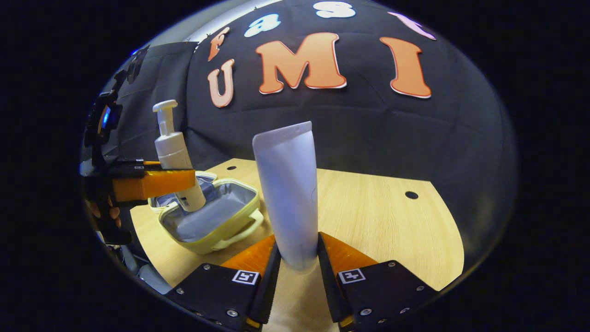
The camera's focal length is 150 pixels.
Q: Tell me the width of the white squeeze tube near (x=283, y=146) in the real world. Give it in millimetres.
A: 34 mm
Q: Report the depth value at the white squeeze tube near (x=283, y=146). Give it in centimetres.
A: 7.6 cm
